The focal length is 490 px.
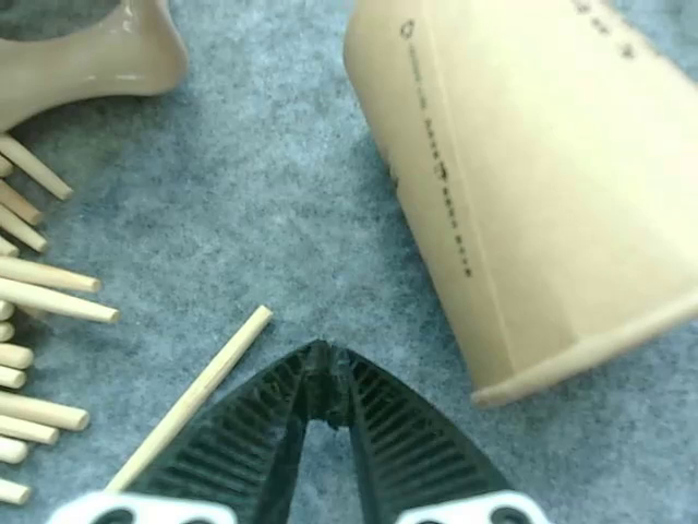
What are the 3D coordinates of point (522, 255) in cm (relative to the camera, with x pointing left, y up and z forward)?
(-2.9, 0.1, 8.8)

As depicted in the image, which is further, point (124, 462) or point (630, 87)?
point (124, 462)

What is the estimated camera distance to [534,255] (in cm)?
8.7

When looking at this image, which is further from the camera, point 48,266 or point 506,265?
point 48,266

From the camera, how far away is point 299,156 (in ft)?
0.490

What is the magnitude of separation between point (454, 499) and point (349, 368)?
43 mm

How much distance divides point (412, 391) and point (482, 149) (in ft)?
0.173

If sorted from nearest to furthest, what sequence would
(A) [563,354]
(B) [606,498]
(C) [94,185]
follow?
(A) [563,354] < (B) [606,498] < (C) [94,185]

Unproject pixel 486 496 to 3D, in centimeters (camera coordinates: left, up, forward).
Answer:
(-2.0, -3.8, 8.0)

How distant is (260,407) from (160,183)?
8.3 centimetres

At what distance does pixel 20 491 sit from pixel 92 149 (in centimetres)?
9.9

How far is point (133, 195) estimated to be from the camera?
149 mm

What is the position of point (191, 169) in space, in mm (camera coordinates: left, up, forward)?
(52, 28, 150)

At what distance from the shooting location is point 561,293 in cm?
8.4

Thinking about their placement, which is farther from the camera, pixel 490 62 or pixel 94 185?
pixel 94 185

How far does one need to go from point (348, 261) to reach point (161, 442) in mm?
70

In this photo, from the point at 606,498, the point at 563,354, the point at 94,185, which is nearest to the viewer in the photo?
the point at 563,354

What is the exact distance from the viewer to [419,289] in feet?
0.462

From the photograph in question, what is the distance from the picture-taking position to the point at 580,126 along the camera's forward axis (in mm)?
84

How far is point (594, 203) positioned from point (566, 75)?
0.078 ft

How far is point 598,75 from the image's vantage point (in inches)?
3.35

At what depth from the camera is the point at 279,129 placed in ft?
0.496

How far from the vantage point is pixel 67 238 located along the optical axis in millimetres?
148
